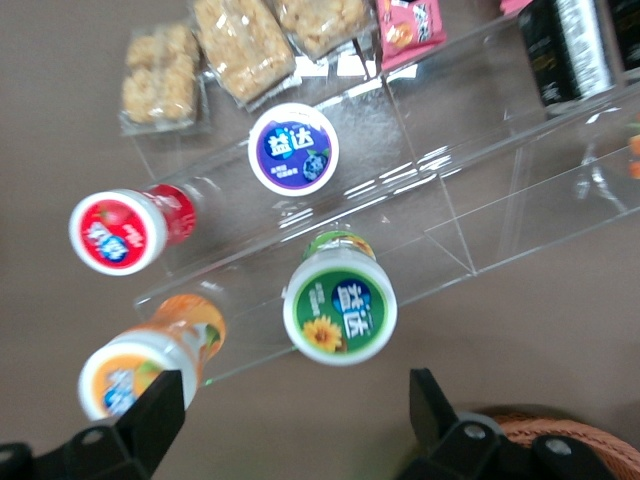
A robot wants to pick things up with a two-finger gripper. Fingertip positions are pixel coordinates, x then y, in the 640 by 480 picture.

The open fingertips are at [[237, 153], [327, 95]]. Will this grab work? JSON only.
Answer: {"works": true}

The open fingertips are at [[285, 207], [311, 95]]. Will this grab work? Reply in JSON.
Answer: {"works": false, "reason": "blocked"}

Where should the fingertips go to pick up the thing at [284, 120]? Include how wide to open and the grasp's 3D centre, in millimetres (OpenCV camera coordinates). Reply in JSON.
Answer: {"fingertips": [[241, 153], [354, 155]], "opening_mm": 76, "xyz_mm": [-18, -58, 259]}

